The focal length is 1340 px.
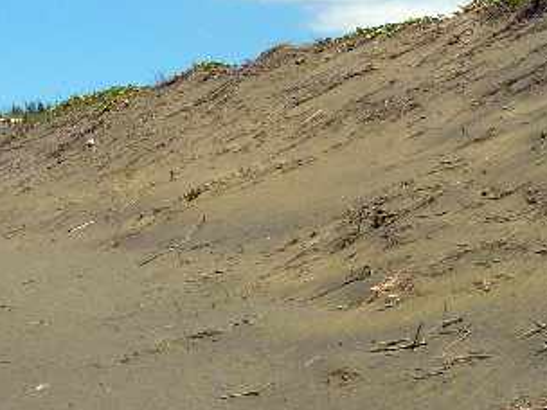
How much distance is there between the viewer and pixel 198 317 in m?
7.82

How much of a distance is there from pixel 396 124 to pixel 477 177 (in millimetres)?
2523

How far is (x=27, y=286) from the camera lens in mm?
9699

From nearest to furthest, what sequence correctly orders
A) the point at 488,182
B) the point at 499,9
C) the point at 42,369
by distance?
the point at 42,369 < the point at 488,182 < the point at 499,9

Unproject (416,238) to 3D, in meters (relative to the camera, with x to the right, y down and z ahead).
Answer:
(0.83, 0.19, 7.97)

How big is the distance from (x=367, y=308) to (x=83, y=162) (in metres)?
8.27

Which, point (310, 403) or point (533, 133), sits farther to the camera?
point (533, 133)

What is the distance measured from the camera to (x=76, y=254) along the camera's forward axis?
427 inches

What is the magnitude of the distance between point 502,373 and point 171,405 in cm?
152

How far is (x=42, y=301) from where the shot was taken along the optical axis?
907 centimetres

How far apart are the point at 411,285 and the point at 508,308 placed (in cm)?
87

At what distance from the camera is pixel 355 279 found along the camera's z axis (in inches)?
302

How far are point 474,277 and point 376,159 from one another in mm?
3433

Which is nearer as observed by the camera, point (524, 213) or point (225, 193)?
point (524, 213)

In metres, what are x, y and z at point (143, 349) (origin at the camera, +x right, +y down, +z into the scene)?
(-0.71, 0.79, 7.29)

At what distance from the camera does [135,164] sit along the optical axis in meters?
13.8

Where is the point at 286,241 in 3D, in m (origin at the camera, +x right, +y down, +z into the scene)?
(0.09, 0.25, 9.11)

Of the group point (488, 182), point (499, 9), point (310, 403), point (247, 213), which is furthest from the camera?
point (499, 9)

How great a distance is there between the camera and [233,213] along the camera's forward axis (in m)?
10.4

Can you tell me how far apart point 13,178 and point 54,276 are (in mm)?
5690

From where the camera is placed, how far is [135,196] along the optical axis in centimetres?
1235

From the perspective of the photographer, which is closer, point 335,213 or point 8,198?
point 335,213

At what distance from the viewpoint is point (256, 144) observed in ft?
42.1
